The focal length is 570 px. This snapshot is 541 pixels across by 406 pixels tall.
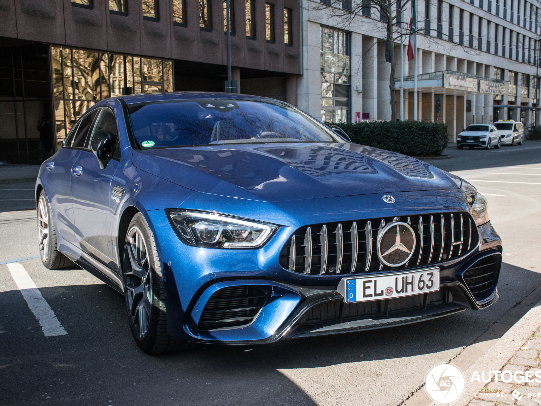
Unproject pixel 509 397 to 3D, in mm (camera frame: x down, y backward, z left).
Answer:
(881, -2605, -1084)

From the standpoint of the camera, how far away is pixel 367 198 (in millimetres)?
3006

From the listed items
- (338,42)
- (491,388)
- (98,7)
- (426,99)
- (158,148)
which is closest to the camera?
(491,388)

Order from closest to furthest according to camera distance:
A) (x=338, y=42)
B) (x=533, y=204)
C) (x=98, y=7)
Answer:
(x=533, y=204) < (x=98, y=7) < (x=338, y=42)

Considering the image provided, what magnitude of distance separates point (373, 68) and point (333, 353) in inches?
1512

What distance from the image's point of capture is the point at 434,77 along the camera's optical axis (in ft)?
133

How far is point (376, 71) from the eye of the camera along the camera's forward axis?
131 feet

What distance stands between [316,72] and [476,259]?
107 ft

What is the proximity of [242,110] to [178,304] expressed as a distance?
2.09m

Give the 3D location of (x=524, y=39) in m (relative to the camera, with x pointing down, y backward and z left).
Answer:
(-19.03, -66.62, -29.56)

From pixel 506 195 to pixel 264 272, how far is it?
9.57 metres

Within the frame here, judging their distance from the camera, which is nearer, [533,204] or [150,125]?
[150,125]

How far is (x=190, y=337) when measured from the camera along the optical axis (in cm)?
287

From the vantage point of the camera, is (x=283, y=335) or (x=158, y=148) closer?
(x=283, y=335)

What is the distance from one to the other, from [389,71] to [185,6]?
20679 mm

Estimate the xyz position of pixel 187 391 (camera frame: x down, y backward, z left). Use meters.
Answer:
(0.92, -2.82, 0.41)

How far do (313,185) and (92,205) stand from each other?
178 cm

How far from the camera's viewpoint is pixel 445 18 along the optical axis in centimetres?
4766

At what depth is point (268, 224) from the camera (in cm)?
280

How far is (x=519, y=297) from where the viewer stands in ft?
14.4

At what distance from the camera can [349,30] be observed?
1463 inches

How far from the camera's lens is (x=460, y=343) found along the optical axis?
3421 millimetres
